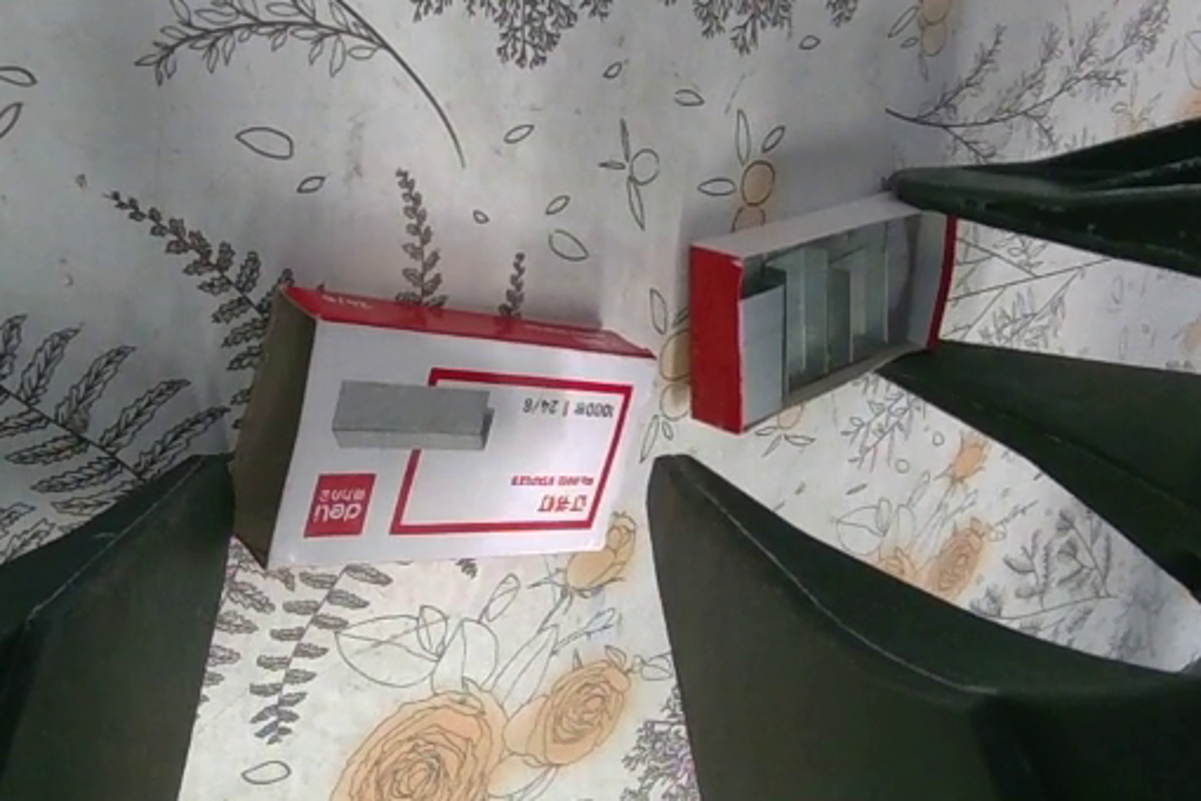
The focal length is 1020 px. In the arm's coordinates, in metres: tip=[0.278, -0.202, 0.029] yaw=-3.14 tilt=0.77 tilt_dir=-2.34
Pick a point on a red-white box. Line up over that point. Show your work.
Red-white box: pixel (490, 484)
Where the gripper would land: (426, 452)
Offset right in the image ≈ 0.012 m
Offset up in the image ≈ -0.009 m
Image right, in the arm's axes = (cos(yaw), sin(yaw)) = (cos(-3.14), sin(-3.14)) = (-1.000, -0.002)
Image up, in the arm's axes = (-sin(yaw), cos(yaw)) = (0.002, -1.000)
Move = offset right * image right + offset up * image up = 0.012 * (-1.000, -0.002) + (-0.009) * (0.002, -1.000) = (-0.012, 0.009) m
New position = tip + move = (0.278, -0.202) + (-0.012, 0.009) = (0.266, -0.193) m
Distance to move = sqrt((-0.012)^2 + 0.009^2) = 0.015 m
Lined up before moving (within 0.02 m)? 0.015 < 0.02, so yes
